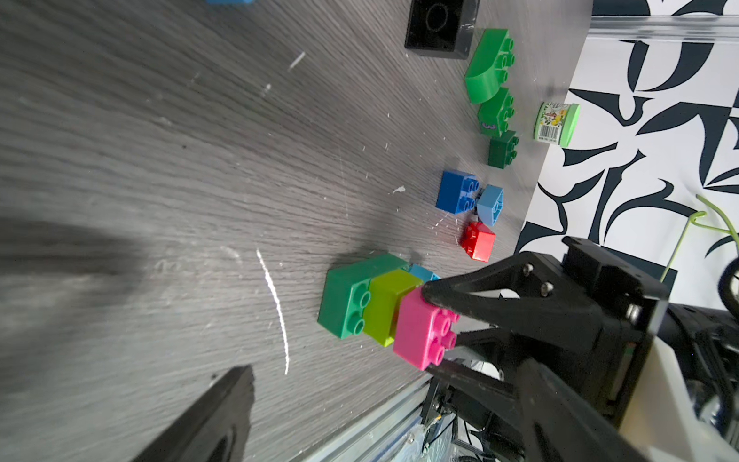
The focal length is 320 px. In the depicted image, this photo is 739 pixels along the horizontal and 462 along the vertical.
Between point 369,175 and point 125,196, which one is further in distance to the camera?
point 369,175

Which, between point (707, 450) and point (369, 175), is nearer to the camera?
point (707, 450)

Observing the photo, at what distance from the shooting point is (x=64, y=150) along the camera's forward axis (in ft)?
0.260

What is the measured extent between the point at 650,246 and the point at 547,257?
67.4cm

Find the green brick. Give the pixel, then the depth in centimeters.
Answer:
[345, 297], 17.2 centimeters

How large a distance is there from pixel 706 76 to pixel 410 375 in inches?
33.81

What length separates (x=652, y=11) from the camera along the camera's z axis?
2.110 ft

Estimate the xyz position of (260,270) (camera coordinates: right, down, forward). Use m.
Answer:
(-0.047, 0.015, 0.141)

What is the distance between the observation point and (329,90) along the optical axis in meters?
0.138

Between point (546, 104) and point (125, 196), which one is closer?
point (125, 196)

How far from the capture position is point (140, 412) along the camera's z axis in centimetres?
12.0

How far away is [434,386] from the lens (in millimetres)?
435

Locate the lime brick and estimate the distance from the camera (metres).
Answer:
(389, 308), 0.174 metres

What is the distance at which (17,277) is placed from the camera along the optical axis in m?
0.081

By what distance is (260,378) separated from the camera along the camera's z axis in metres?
0.165

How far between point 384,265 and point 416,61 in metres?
0.118

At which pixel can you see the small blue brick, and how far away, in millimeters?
(457, 191), 259 millimeters

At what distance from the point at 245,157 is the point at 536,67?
0.434 m

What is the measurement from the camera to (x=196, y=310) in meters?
0.123

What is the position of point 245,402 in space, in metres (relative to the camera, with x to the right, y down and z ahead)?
(-0.039, 0.051, 0.106)
